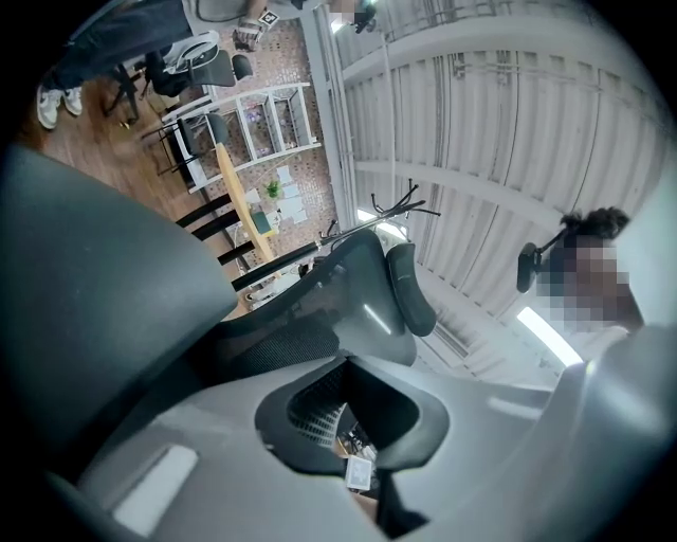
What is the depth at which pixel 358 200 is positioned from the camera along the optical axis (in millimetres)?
3176

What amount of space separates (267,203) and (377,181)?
2171 millimetres

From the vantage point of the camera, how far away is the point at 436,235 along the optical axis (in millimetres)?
2116

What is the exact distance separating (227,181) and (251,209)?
18.48 inches

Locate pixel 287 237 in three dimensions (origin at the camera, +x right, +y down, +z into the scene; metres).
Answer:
(-1.062, -0.682, 2.973)

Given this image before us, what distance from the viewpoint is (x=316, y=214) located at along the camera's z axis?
304.8 centimetres

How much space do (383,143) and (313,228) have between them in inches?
78.25

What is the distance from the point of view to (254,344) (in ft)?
0.834

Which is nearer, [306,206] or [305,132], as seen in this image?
[305,132]

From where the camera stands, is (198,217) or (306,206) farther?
(306,206)

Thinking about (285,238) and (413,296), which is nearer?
(413,296)

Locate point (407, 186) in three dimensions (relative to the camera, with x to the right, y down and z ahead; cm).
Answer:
(96.4, -126.0, 208.1)

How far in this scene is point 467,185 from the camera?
4.022 feet

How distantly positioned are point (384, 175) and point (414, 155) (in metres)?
0.606

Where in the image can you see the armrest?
[96,295]

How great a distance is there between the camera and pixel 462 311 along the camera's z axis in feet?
6.540

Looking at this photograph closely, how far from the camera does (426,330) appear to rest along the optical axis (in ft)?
1.653

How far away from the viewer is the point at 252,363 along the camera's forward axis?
246mm
